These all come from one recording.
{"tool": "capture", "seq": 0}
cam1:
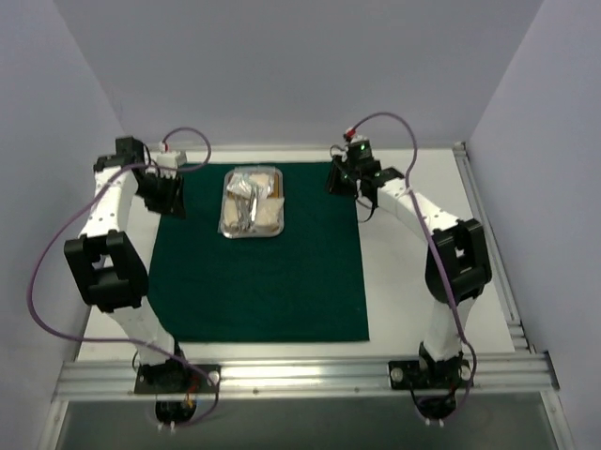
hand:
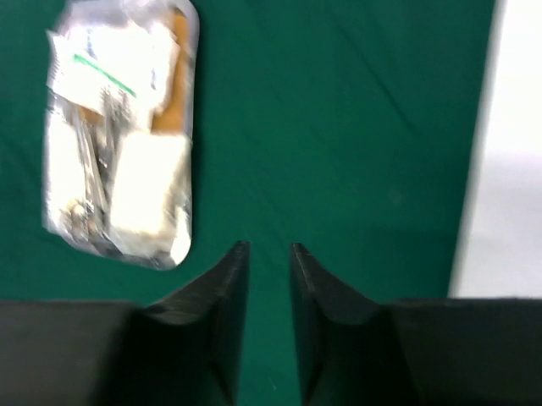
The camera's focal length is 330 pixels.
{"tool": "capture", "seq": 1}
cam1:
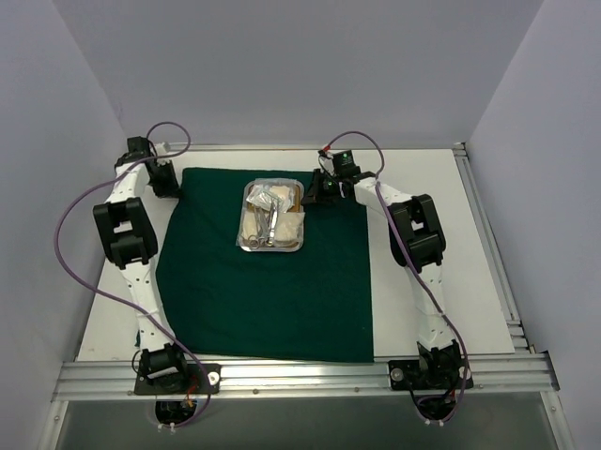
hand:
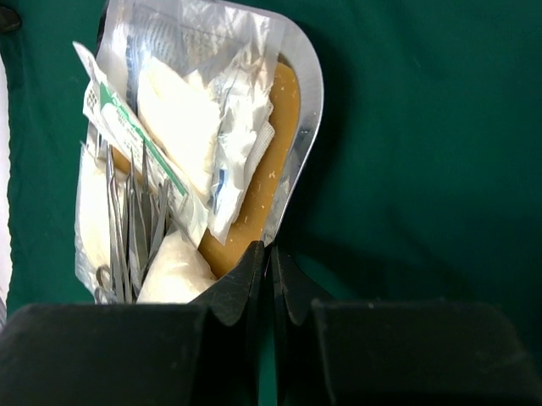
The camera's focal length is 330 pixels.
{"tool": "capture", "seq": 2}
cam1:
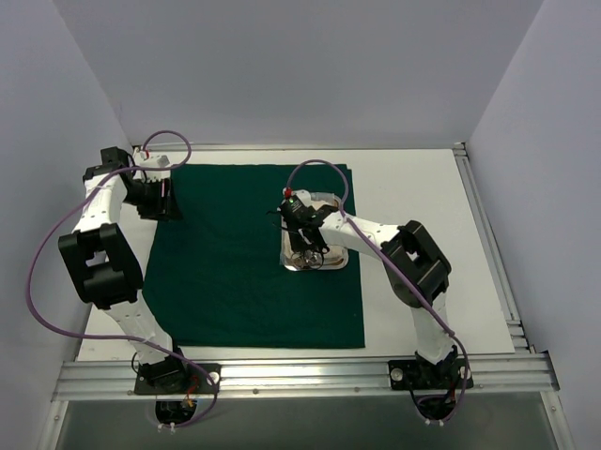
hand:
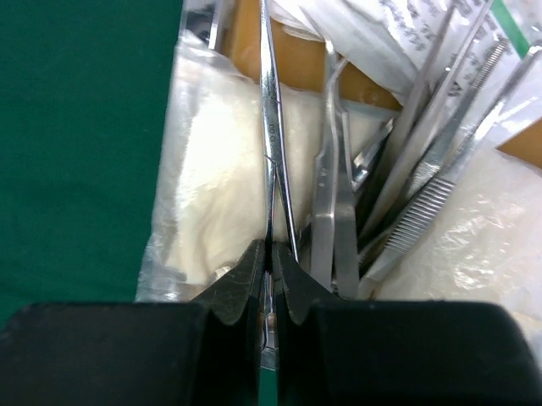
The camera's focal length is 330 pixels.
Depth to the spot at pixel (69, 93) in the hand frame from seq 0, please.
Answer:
13.9 in
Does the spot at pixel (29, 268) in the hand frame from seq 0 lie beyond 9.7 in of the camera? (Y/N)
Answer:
Y
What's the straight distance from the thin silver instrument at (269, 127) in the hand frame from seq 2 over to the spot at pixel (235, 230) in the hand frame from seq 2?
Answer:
1.8 in
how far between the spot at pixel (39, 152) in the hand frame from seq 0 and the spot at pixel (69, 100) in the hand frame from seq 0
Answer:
3.6 in
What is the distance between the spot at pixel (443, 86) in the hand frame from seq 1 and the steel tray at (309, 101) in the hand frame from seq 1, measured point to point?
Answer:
1.8 in
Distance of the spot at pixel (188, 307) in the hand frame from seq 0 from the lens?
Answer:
3.0 in
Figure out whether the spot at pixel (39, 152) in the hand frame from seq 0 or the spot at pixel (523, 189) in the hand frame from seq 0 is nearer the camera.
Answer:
The spot at pixel (523, 189) in the hand frame from seq 0
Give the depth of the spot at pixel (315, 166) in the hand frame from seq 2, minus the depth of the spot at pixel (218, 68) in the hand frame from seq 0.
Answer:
-6.5 in
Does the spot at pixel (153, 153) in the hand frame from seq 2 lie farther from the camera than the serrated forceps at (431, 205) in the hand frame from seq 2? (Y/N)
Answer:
Y
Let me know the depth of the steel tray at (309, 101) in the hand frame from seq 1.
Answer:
5.1 in
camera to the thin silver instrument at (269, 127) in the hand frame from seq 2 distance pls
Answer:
5.1 in
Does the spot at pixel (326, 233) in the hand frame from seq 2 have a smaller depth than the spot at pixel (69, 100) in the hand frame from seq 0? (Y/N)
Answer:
Y
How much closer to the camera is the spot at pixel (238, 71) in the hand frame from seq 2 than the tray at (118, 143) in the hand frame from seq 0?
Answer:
7.7 in
